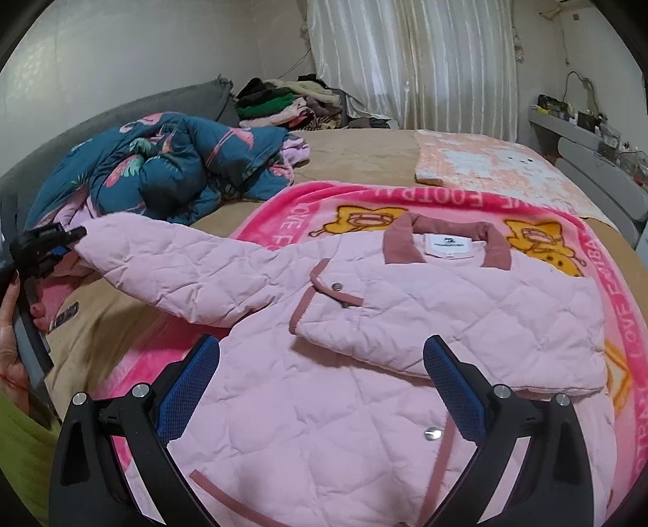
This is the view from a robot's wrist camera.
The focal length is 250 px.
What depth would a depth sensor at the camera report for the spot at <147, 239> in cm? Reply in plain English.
Estimated at 28.9 centimeters.
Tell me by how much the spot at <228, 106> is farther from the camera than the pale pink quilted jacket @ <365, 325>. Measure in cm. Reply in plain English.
Roughly 136.6 centimeters.
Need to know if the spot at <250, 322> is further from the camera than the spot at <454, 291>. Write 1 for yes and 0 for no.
1
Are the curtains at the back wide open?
No, they're drawn closed.
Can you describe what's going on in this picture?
A pale pink quilted jacket lies on a bed over a bright pink blanket with yellow cartoon figures, with one sleeve folded across it, black gripper jaws in the foreground, and a teal floral cover and a pile of folded clothes behind.
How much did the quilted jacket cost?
I can't tell the jacket's price from the photo.
